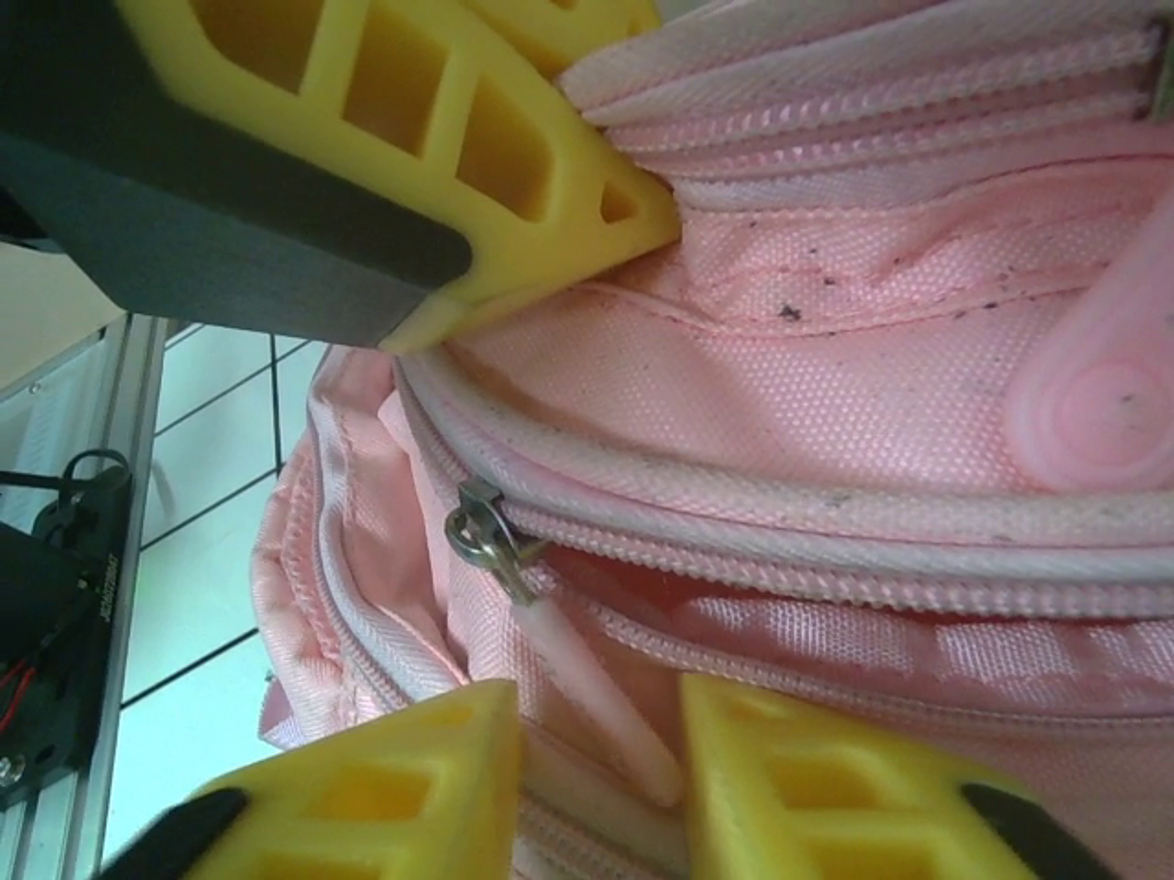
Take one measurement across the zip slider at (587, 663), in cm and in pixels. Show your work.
True span ≈ 4.3 cm
Opposite edges: (459, 492), (682, 790)
Apparent span = √((682 - 459)² + (790 - 492)²) = 372 px
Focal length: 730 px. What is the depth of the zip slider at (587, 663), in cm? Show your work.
Depth = focal length × true span / apparent span = 730 × 4.3 / 372 = 8.4 cm
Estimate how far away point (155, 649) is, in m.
0.36
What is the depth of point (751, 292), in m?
0.08
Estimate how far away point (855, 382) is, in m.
0.07
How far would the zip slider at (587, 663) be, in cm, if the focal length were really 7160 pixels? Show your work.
Depth = focal length × true span / apparent span = 7160 × 4.3 / 372 = 82.8 cm
